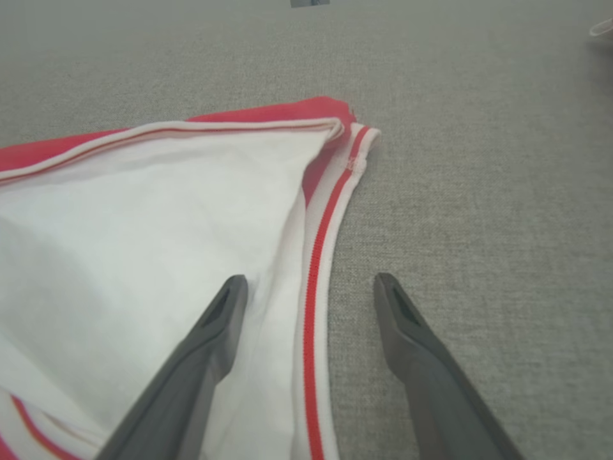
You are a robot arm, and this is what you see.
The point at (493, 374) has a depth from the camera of 8.5 centimeters.
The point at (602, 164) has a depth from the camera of 12.4 centimeters.
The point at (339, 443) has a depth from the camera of 8.0 centimeters.
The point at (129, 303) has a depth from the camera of 10.5 centimeters.
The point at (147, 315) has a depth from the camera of 10.2 centimeters.
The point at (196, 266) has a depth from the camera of 11.1 centimeters.
